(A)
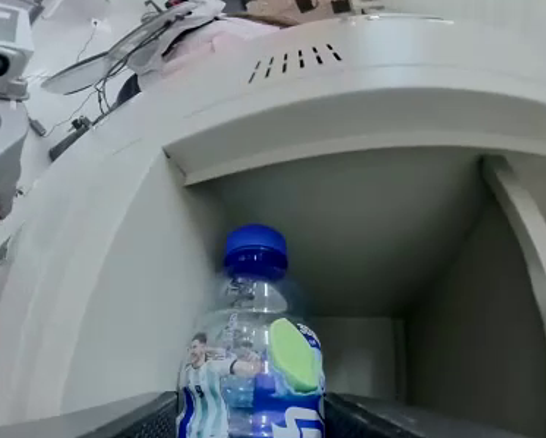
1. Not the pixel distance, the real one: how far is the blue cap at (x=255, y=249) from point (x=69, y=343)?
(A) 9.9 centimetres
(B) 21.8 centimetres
(A) 9.9 centimetres
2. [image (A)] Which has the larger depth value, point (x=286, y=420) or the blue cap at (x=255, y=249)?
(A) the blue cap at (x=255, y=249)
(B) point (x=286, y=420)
(A) the blue cap at (x=255, y=249)
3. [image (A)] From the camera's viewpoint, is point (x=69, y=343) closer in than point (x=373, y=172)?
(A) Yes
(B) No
(A) Yes
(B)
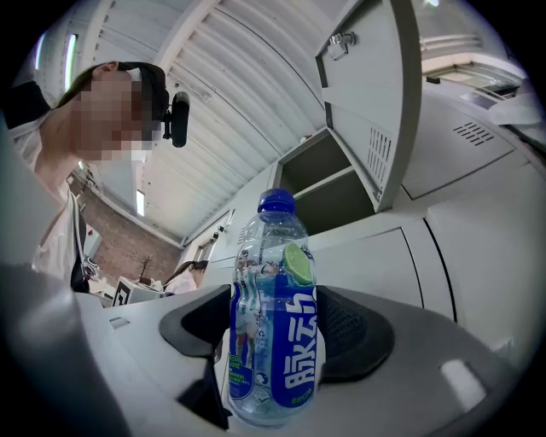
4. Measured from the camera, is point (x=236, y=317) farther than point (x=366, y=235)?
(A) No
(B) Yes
(A) No
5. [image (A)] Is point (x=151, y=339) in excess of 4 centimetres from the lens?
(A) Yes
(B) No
(A) Yes
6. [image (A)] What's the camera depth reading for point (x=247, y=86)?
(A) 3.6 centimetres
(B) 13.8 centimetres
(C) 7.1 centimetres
(B) 13.8 centimetres
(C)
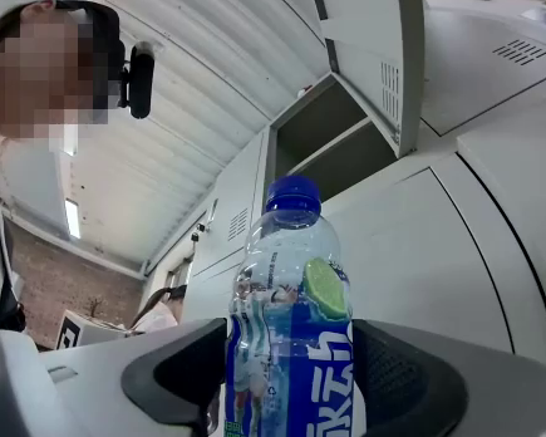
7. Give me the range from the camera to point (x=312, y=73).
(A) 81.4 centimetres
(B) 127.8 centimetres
(B) 127.8 centimetres
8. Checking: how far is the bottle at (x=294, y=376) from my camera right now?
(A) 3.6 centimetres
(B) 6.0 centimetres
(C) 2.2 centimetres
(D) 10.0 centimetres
(B) 6.0 centimetres
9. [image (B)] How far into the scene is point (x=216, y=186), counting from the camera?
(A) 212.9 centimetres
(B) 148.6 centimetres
(A) 212.9 centimetres
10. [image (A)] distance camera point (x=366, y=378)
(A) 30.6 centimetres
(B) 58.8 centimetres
(A) 30.6 centimetres
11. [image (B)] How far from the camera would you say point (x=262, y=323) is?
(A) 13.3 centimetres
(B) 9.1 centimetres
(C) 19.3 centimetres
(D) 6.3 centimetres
(D) 6.3 centimetres
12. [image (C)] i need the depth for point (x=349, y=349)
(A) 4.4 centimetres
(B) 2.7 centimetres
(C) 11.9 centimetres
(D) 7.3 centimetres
(D) 7.3 centimetres
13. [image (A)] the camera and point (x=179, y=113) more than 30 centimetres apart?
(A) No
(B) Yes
(A) No
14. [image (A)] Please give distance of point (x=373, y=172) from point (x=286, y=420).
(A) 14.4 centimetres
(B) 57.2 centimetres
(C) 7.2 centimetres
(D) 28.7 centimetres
(A) 14.4 centimetres
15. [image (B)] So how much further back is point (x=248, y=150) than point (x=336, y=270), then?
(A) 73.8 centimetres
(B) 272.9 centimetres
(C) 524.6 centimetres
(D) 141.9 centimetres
(D) 141.9 centimetres
